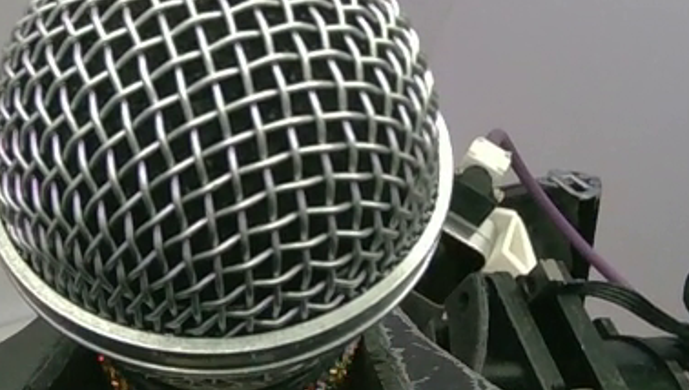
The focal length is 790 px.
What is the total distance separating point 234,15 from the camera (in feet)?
0.271

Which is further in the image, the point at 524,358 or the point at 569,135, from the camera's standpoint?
the point at 569,135

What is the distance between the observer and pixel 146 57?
0.080 m

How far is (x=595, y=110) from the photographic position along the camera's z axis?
75.0cm

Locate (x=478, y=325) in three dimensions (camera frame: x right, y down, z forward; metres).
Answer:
(0.043, 0.042, 0.264)

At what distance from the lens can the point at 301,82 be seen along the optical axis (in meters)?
0.082

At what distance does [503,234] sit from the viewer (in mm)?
298

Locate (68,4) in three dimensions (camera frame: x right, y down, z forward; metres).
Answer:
(-0.031, -0.021, 0.083)

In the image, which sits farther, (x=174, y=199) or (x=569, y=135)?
(x=569, y=135)

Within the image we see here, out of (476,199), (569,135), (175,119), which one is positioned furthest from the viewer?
(569,135)

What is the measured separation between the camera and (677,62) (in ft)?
2.269

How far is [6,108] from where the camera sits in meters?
0.085

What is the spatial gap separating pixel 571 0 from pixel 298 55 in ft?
2.326

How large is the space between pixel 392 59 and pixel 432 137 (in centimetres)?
1.2

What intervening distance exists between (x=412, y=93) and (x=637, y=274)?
0.725 m

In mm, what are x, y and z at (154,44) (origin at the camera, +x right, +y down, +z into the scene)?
(-20, -16, 81)

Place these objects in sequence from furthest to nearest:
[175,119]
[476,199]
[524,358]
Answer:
[476,199], [524,358], [175,119]

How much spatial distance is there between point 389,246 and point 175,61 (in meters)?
0.032

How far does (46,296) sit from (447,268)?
228 millimetres

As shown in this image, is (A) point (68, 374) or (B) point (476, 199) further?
(B) point (476, 199)

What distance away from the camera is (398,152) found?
89mm

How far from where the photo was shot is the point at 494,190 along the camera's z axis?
317 mm
